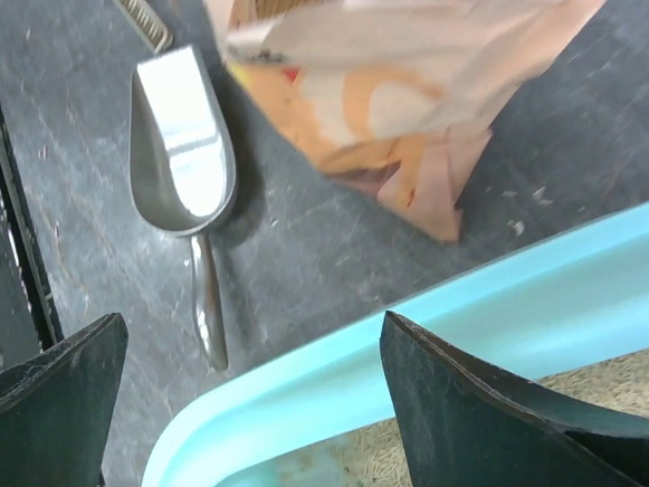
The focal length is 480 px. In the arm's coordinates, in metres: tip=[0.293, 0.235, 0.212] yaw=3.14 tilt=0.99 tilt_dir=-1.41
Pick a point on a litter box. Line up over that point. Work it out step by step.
Litter box: pixel (620, 287)
Where the gripper would land: (321, 316)
Offset right in the image: about 0.125 m
Offset up in the image: about 0.012 m
Image right, in the arm's axes = (cos(yaw), sin(yaw)) = (cos(3.14), sin(3.14)) = (-1.000, 0.002)
Image up, in the arm's axes = (-sin(yaw), cos(yaw)) = (-0.002, -1.000)
Move = offset right * image right + offset up * image up = 0.125 * (-1.000, 0.002) + 0.012 * (-0.002, -1.000) = (-0.125, -0.012) m
Goal = tip + move = (0.293, 0.235) + (-0.125, -0.012) = (0.168, 0.223) m
Length of the move = sqrt((-0.125)^2 + (-0.012)^2) = 0.126 m
Already lined up (within 0.02 m)? 0.126 >= 0.02, so no
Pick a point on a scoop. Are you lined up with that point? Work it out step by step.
Scoop: pixel (182, 178)
Where the gripper would land: (321, 316)
Offset right in the image: about -0.105 m
Offset up in the image: about 0.108 m
Image right, in the arm's axes = (cos(yaw), sin(yaw)) = (cos(3.14), sin(3.14)) = (-1.000, 0.002)
Image up, in the arm's axes = (-sin(yaw), cos(yaw)) = (-0.002, -1.000)
Move = offset right * image right + offset up * image up = -0.105 * (-1.000, 0.002) + 0.108 * (-0.002, -1.000) = (0.105, -0.108) m
Goal = tip + move = (0.293, 0.235) + (0.105, -0.108) = (0.398, 0.127) m
Length of the move = sqrt(0.105^2 + (-0.108)^2) = 0.151 m
Lined up (within 0.02 m)? 0.151 >= 0.02, so no
